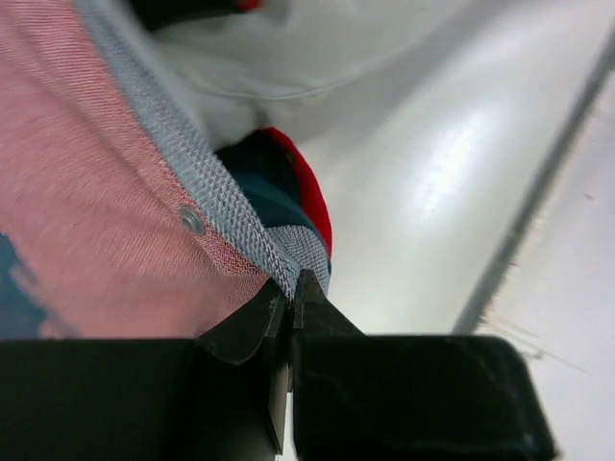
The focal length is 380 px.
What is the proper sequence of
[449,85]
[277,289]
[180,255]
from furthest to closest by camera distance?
[449,85], [180,255], [277,289]

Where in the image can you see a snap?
[190, 219]

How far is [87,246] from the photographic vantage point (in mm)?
199

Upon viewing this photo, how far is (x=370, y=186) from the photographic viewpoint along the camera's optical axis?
0.328 m

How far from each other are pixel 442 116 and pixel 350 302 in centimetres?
18.2

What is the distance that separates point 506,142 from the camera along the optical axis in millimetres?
333

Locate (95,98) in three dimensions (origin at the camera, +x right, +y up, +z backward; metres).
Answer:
(-0.089, 0.062, -0.167)

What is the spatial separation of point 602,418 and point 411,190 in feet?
0.961

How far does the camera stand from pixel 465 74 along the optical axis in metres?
0.325

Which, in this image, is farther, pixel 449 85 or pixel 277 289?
pixel 449 85

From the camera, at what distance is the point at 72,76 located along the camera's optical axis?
0.169 metres

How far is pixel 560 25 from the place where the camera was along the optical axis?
32.9 cm

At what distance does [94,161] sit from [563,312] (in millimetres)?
404

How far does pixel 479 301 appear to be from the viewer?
0.346 meters

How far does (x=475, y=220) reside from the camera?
0.337 meters

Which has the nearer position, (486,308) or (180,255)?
(180,255)

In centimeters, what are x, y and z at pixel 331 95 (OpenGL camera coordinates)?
(2.8, 12.2, -32.2)

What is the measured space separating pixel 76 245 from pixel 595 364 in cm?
44.8
